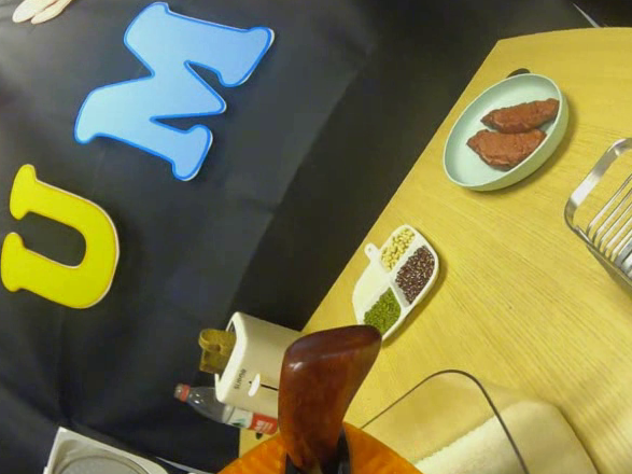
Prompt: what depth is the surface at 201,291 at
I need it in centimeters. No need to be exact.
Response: It's about 70 cm away.

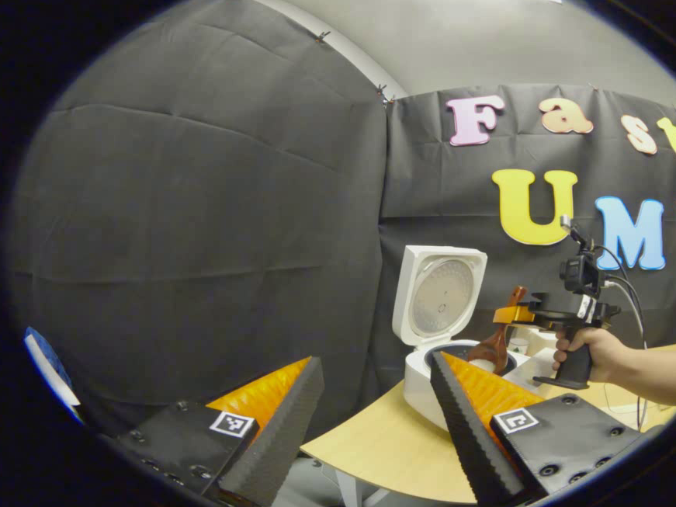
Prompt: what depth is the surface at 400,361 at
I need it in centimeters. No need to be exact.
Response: It's about 106 cm away.

